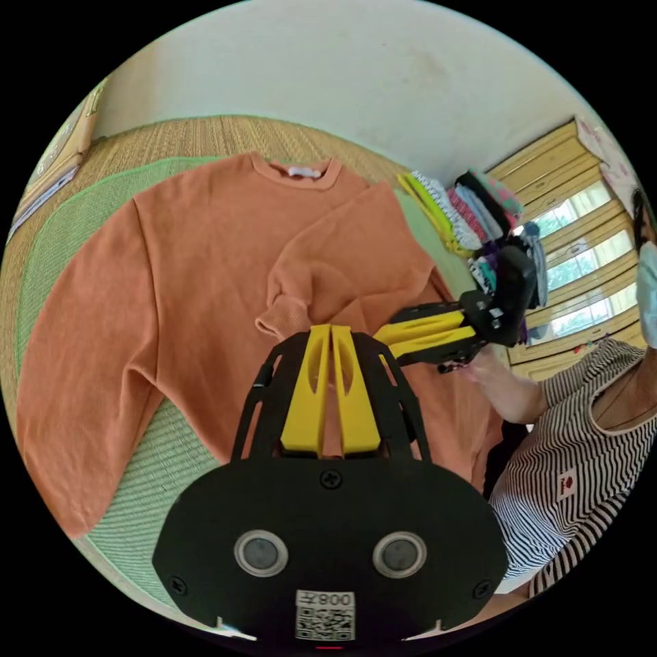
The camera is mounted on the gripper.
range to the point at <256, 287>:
23.0 cm.
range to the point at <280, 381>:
8.4 cm.
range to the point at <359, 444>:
6.2 cm.
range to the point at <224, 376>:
18.7 cm.
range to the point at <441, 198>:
60.3 cm.
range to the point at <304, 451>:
6.1 cm.
